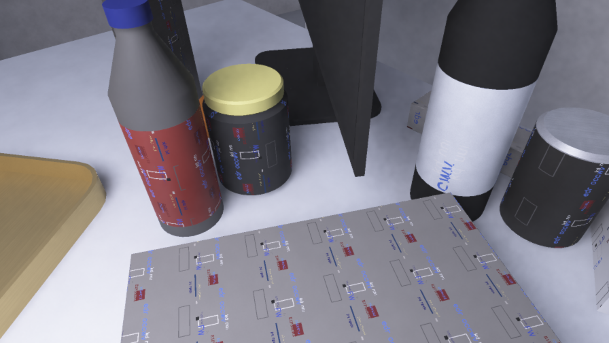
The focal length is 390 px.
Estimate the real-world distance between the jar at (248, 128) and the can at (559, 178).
approx. 263 millimeters

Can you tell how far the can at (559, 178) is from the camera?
approx. 313 millimeters

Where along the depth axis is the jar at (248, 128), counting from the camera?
approx. 359 millimeters

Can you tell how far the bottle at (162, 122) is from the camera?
approx. 297 millimeters

